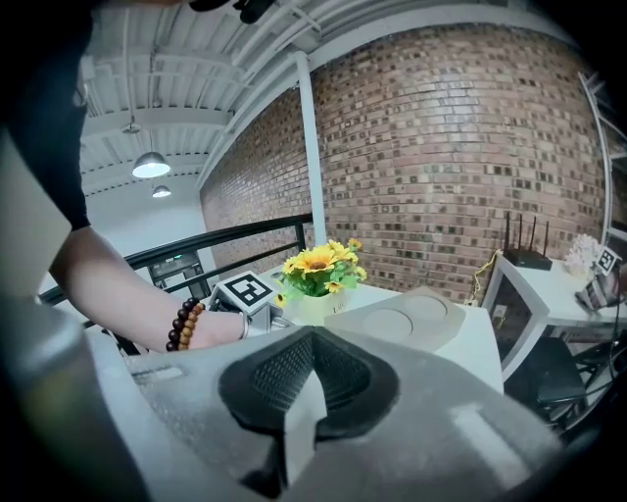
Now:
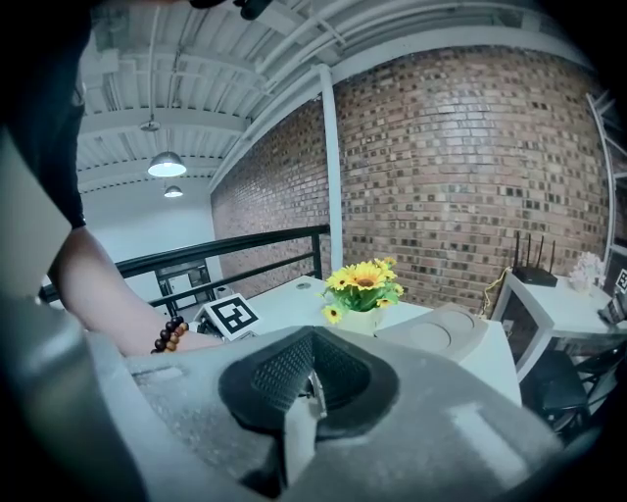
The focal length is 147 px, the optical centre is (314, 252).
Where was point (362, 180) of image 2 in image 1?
[343, 166]
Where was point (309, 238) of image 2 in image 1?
[293, 228]
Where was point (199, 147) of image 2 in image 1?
[183, 144]
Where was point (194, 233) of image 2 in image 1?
[185, 232]
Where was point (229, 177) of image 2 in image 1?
[216, 173]
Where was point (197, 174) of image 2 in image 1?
[184, 171]
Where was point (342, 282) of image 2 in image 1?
[291, 266]
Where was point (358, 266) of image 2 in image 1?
[314, 249]
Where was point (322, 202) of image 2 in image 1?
[305, 191]
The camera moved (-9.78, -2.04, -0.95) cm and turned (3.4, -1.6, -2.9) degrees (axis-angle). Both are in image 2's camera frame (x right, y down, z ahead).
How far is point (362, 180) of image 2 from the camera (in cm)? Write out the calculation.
In image 1: (343, 166)
Lens distortion: too large to triangulate
Depth ≈ 105.6 cm
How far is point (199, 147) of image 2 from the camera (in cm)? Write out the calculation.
In image 1: (183, 144)
Lens distortion: too large to triangulate
Depth ≈ 237.3 cm
